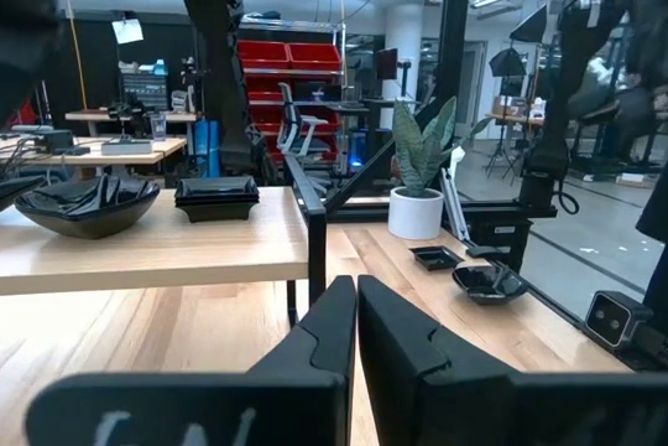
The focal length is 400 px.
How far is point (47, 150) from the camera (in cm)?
179.2
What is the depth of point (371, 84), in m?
3.62
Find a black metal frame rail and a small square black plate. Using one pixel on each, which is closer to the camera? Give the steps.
Black metal frame rail: at (313, 211), depth ≈ 23.2 cm
Small square black plate: at (437, 259), depth ≈ 59.8 cm
Compare the depths: 23.2 < 59.8
Closer to the camera: black metal frame rail
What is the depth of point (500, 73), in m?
3.76
